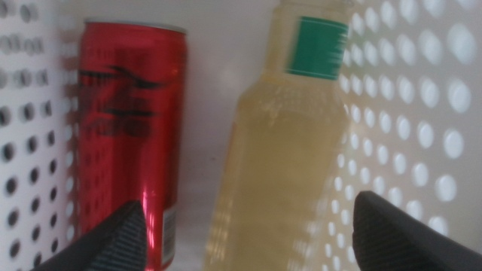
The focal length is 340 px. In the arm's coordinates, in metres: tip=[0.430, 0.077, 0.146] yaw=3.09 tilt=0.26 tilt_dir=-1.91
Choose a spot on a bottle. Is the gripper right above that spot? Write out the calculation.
Bottle: at (290, 125)
Going straight down, the gripper lands at: (239, 175)
Offset right in the image ≈ 0.029 m
Offset up in the image ≈ 0.028 m
Image right, in the arm's axes = (cos(yaw), sin(yaw)) = (cos(3.09), sin(3.09)) = (-0.999, 0.052)
Image up, in the arm's axes = (-sin(yaw), cos(yaw)) = (-0.052, -0.999)
Move = offset right · image right + offset up · image up = 0.029 · (-0.999, 0.052) + 0.028 · (-0.052, -0.999) = (-0.030, -0.026) m
Target = tip + move = (0.430, 0.077) + (-0.030, -0.026) = (0.400, 0.051) m
Distance to move = √((-0.030)² + (-0.026)²) = 0.040 m
Lined up (within 0.02 m)? 0.040 ≥ 0.02, so no
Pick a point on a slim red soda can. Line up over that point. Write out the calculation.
Slim red soda can: at (132, 52)
Going straight down, the gripper lands at: (239, 175)
Offset right in the image ≈ -0.054 m
Offset up in the image ≈ 0.068 m
Image right, in the arm's axes = (cos(yaw), sin(yaw)) = (cos(3.09), sin(3.09)) = (-0.999, 0.052)
Image up, in the arm's axes = (-sin(yaw), cos(yaw)) = (-0.052, -0.999)
Move = offset right · image right + offset up · image up = -0.054 · (-0.999, 0.052) + 0.068 · (-0.052, -0.999) = (0.050, -0.071) m
Target = tip + move = (0.430, 0.077) + (0.050, -0.071) = (0.480, 0.006) m
Distance to move = √(0.050² + (-0.071)²) = 0.087 m
Lined up before the move (within 0.02 m)? 0.087 ≥ 0.02, so no
